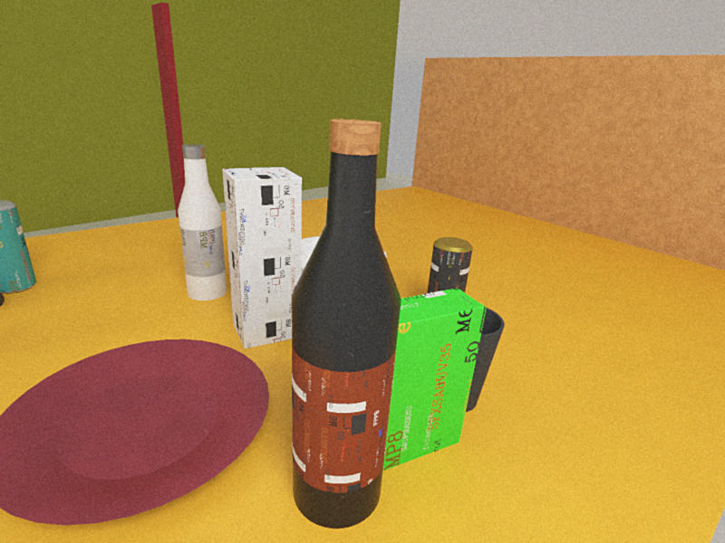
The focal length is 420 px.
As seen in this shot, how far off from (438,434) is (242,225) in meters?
0.307

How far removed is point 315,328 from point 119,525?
0.232 m

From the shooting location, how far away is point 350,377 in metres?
0.276

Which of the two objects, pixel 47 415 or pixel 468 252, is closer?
pixel 47 415

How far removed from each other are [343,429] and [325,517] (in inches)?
3.56

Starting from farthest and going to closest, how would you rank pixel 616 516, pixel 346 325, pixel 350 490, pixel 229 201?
1. pixel 229 201
2. pixel 616 516
3. pixel 350 490
4. pixel 346 325

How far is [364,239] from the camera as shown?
0.861 ft

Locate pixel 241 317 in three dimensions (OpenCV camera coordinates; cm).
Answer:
(-15.3, 5.8, 53.7)

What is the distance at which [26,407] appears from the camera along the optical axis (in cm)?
41.0

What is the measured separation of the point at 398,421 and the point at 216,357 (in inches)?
9.76

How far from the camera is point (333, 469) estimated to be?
0.308m

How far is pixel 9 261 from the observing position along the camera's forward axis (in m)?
0.627

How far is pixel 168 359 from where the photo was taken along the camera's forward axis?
1.645ft

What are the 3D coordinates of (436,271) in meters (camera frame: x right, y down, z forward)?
(0.101, 0.001, 0.579)

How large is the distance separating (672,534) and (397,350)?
273 mm

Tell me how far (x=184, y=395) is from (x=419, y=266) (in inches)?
20.32

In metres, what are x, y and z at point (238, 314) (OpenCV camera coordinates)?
(-0.161, 0.056, 0.552)

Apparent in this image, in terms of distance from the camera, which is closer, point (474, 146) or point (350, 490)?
point (350, 490)

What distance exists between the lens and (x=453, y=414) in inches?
15.78

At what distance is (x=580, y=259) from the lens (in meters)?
0.943

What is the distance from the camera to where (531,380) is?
52.5 cm

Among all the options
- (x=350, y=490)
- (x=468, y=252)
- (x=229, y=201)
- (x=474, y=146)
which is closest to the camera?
(x=350, y=490)
